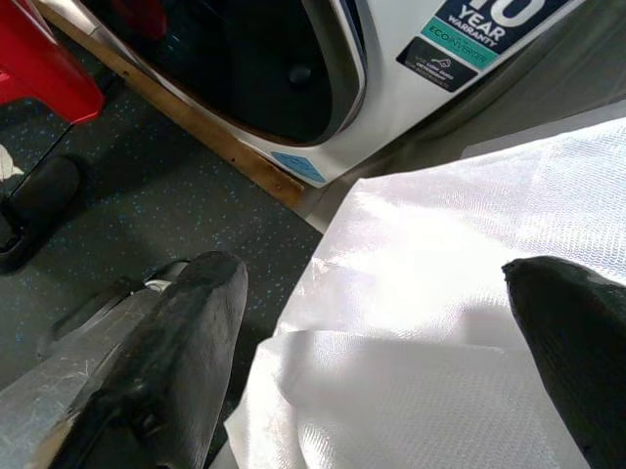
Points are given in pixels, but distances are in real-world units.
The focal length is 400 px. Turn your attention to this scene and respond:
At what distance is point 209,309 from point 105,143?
26.23 inches

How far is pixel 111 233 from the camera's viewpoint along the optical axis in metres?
0.62

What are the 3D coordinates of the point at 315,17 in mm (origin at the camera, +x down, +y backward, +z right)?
(-133, -242, 1)

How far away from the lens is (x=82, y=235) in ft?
2.02

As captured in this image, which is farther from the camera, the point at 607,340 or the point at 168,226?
the point at 168,226

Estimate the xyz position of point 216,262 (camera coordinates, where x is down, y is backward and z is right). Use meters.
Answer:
(0.007, -0.088, -0.022)

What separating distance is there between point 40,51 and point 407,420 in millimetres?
580

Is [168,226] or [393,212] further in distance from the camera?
[168,226]

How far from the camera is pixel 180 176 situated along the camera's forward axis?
0.65 meters

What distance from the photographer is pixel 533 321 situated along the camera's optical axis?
0.09 meters

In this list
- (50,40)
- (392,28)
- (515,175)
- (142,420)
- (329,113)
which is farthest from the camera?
(50,40)

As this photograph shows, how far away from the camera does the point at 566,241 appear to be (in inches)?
5.35

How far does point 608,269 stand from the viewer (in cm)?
11.6

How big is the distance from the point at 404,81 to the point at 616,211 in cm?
20.5

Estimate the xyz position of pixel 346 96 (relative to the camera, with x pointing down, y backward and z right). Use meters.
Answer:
(-0.109, -0.316, 0.027)

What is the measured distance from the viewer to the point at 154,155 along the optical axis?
64.9 cm

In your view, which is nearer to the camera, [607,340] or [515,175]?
[607,340]

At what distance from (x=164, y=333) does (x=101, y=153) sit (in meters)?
0.67

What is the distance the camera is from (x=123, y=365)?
0.200 feet

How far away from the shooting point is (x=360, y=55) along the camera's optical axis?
255 mm

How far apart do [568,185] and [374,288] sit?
4.73 inches

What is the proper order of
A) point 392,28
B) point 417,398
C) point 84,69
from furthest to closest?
1. point 84,69
2. point 392,28
3. point 417,398

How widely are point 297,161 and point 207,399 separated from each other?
1.889ft
